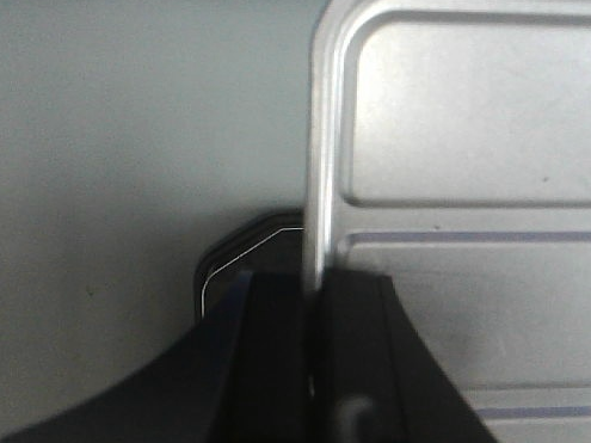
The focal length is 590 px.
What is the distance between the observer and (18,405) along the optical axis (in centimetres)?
102.0

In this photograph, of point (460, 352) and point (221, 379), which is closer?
point (221, 379)

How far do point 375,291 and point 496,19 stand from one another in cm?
5.8

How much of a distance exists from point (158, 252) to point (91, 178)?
153mm

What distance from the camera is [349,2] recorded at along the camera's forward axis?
107 millimetres

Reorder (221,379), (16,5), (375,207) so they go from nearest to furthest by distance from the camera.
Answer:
(221,379) → (375,207) → (16,5)

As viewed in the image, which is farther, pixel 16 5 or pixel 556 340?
pixel 16 5

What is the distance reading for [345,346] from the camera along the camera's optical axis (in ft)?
0.289

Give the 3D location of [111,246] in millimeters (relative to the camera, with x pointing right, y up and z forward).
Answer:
(-287, -39, 922)

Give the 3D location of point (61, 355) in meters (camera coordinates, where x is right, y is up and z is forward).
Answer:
(-0.388, -0.221, 0.994)

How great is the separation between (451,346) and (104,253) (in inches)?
33.84

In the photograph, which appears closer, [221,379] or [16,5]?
[221,379]

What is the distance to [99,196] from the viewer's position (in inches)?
35.47

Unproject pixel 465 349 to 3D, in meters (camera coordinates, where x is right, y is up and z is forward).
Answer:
(0.039, -0.030, 0.138)

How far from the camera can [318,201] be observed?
4.54 inches

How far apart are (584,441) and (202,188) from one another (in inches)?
31.29

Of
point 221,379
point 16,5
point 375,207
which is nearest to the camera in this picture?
point 221,379

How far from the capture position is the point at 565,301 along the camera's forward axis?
0.136 meters

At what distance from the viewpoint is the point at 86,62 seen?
86.7 centimetres

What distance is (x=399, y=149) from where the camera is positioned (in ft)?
0.392

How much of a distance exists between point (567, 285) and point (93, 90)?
85.2 centimetres

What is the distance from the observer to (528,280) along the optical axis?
134 mm

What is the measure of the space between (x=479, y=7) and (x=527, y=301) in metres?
0.067
